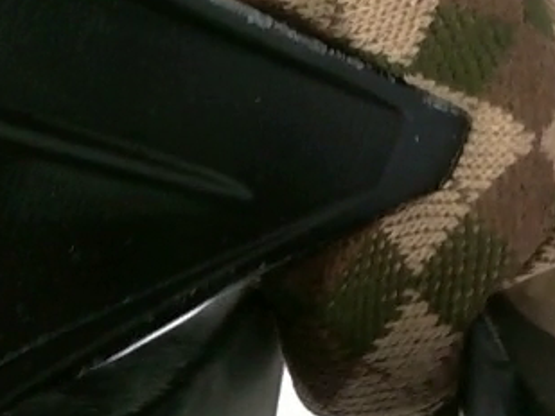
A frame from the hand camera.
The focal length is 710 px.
the spot at [35, 386] / the brown-and-tan argyle sock at pixel [471, 101] distance	6.7 cm
true distance the spot at [81, 97] to the spot at [299, 234]	3.3 cm
depth at the brown-and-tan argyle sock at pixel [471, 101]	9.7 cm
depth reading for the spot at [264, 189]	9.4 cm
range to the spot at [81, 97]	8.2 cm
estimated depth of the spot at [349, 404]	11.7 cm
the spot at [35, 386] z distance from camera	9.1 cm
the spot at [299, 234] distance from viewpoint	9.7 cm
